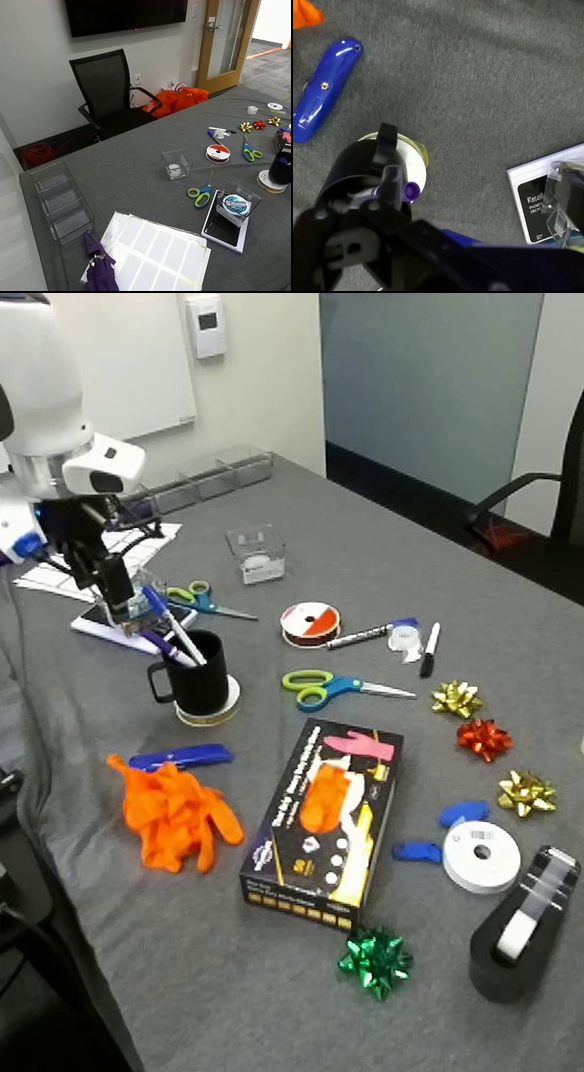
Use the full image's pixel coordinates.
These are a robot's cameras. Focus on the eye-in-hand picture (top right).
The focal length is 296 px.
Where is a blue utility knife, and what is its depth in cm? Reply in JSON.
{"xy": [321, 95], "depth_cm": 32.1}
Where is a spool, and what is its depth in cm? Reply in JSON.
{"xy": [416, 163], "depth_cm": 35.0}
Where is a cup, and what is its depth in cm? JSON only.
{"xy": [343, 161], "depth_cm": 27.0}
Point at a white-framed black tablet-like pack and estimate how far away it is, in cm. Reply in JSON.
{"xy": [582, 155], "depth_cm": 39.5}
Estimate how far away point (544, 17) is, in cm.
33.0
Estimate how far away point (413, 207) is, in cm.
40.1
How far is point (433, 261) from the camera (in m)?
0.08
